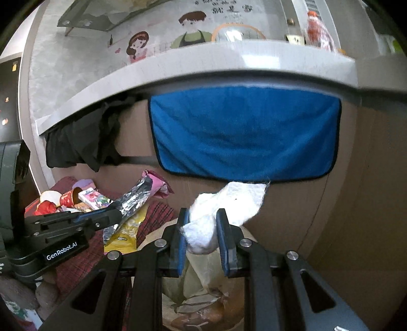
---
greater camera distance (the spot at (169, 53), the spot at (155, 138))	spot at (155, 138)
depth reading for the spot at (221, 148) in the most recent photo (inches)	10.8
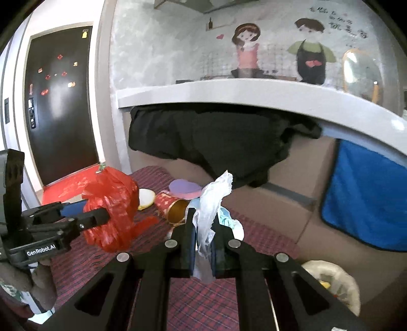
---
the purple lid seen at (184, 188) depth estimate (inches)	18.8
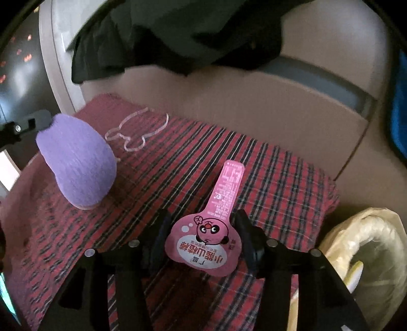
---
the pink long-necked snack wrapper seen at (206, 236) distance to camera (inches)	4.1
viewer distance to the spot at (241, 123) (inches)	8.2
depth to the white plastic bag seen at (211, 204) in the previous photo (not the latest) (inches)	3.9
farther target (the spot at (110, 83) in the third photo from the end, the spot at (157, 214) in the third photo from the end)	spot at (157, 214) in the third photo from the end
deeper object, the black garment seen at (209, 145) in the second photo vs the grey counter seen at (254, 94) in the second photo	black garment
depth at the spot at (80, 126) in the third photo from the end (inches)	13.7
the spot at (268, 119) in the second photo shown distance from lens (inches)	10.2
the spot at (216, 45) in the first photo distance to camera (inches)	7.3
